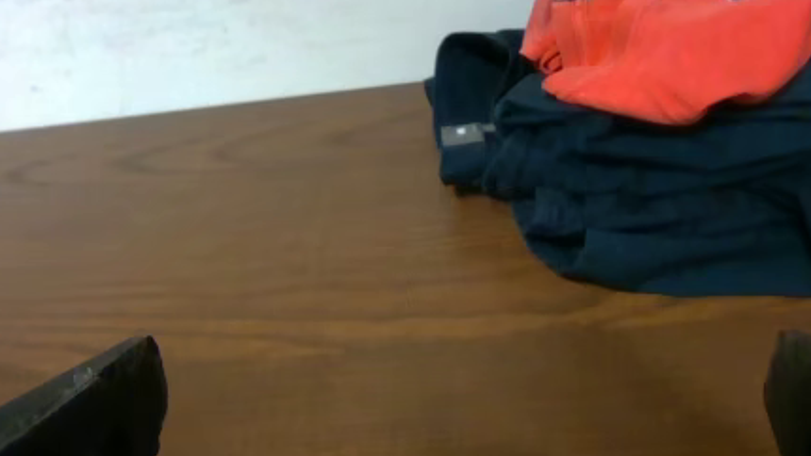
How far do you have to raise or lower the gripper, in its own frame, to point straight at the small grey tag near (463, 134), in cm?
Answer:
Down by 9.0 cm
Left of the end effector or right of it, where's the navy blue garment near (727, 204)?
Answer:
Right
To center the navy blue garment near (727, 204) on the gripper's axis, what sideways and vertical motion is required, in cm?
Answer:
Right by 14.8 cm, down by 9.3 cm
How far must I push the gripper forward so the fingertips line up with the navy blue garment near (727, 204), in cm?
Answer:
23.1 cm
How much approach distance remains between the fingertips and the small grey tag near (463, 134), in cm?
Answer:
32.7 cm
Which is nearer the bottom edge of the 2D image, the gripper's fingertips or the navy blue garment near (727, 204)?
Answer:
The gripper's fingertips
